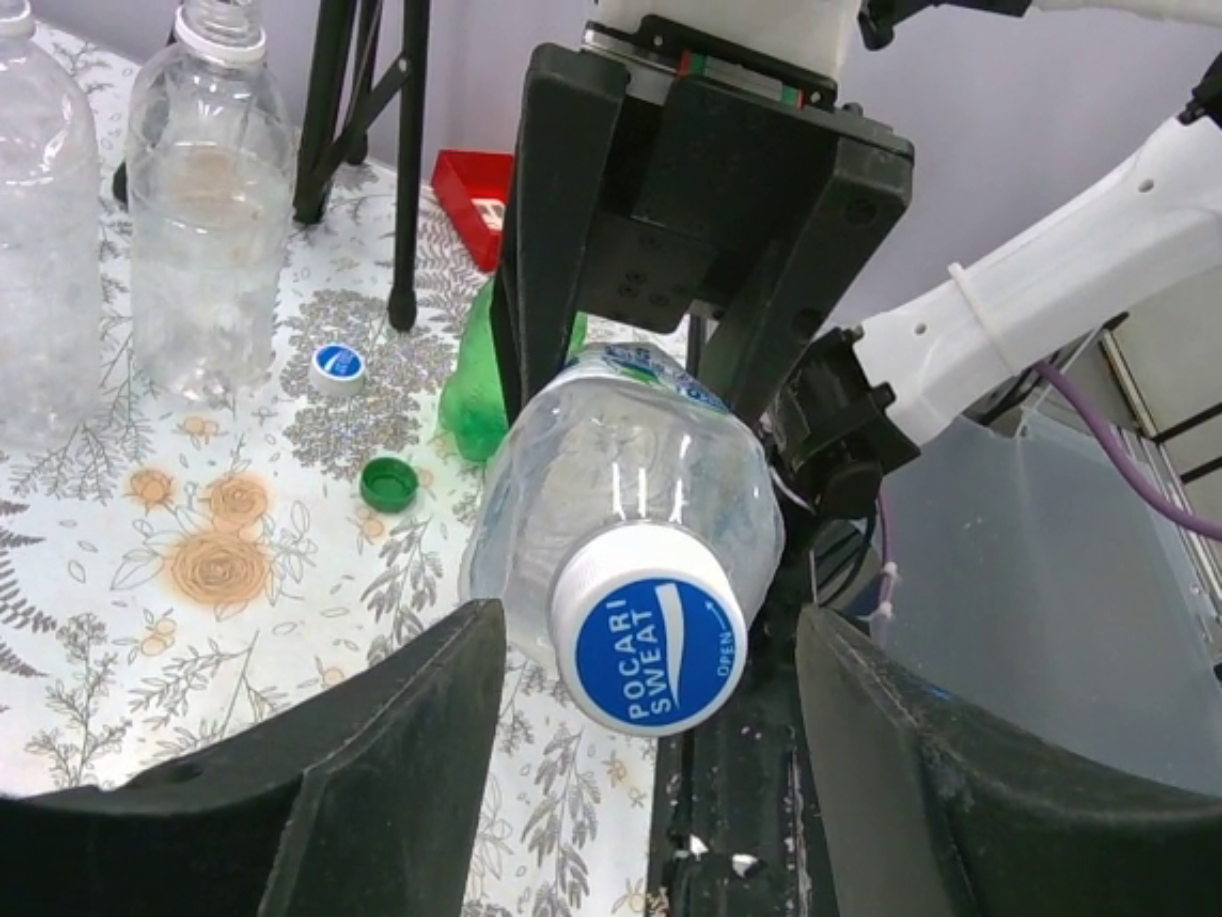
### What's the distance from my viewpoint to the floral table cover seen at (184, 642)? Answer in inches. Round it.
approximately 15in

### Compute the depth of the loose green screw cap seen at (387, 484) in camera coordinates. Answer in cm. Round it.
approximately 46cm

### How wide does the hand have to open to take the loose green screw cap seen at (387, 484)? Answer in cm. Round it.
approximately 3cm

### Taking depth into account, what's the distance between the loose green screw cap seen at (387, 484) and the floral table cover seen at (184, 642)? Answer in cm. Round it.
approximately 13cm

